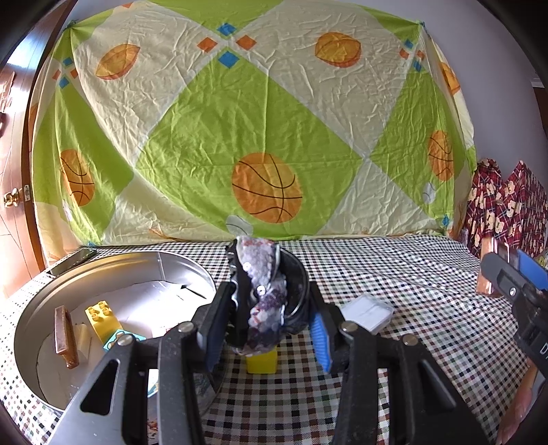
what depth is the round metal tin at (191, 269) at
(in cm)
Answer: 26.2
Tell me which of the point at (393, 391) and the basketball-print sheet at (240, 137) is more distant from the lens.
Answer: basketball-print sheet at (240, 137)
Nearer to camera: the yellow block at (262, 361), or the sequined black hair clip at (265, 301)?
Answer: sequined black hair clip
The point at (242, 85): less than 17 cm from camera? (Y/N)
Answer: N
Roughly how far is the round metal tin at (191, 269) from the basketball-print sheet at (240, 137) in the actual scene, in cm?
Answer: 28.8
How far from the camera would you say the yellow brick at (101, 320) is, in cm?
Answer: 15.8
